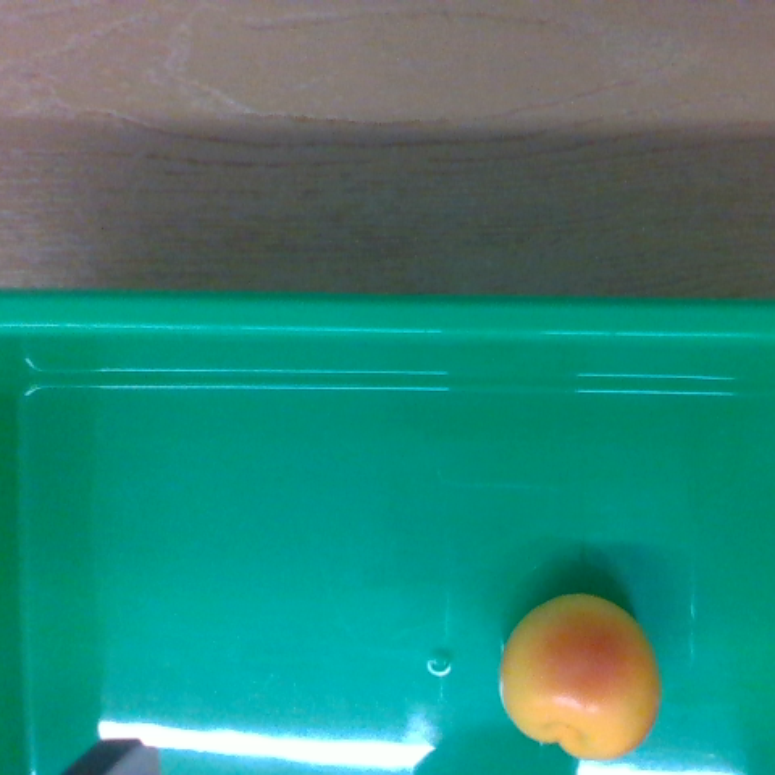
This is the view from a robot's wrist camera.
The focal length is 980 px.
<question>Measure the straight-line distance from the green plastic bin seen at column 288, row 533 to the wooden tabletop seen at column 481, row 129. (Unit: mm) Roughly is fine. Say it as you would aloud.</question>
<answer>one hundred eighty-five millimetres</answer>
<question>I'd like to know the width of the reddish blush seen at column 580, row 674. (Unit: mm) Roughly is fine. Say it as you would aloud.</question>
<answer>thirty millimetres</answer>
